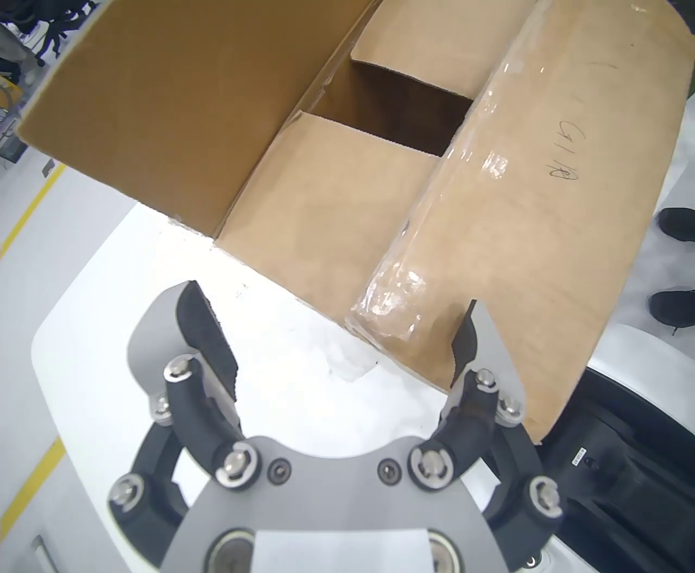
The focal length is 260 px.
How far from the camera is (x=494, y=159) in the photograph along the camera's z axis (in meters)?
0.132

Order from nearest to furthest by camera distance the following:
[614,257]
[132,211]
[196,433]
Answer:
[196,433] < [614,257] < [132,211]

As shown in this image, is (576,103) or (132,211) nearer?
(576,103)

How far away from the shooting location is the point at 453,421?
7.0cm

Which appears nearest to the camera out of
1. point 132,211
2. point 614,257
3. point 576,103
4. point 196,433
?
point 196,433

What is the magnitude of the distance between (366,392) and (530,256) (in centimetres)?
23.3

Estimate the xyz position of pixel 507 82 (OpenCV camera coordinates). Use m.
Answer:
(0.104, -0.127, 0.149)

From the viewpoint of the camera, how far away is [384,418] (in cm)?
29.5

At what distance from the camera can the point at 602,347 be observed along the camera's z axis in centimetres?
49.2

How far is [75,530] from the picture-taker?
101.3 centimetres

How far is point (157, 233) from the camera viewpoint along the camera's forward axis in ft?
1.387

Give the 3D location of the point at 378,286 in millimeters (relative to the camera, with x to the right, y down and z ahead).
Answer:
(22, -1, 141)

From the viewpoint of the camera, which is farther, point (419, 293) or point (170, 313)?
point (419, 293)

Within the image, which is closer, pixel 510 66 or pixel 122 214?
pixel 510 66

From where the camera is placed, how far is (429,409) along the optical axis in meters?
0.285

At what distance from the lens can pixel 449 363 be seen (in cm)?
13.6

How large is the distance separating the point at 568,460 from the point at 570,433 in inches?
2.25

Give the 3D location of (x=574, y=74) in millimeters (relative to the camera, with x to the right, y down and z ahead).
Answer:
(147, -134, 144)

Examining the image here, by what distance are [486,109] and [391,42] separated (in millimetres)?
114

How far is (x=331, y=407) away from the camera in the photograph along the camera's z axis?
31.0 centimetres

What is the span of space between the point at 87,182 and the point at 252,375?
1939 mm

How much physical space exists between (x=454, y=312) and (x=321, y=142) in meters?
0.153

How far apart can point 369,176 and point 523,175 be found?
0.090m
